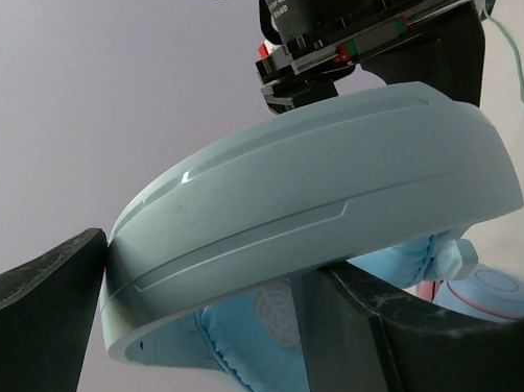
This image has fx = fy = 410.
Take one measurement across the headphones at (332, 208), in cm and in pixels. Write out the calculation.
Actual size: about 14.5 cm
Edges: (140, 364), (463, 103)
Size in the image = sqrt((463 - 140)^2 + (364 - 103)^2) = 415 px
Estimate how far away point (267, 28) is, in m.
0.284
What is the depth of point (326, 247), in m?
0.099
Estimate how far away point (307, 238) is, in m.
0.100
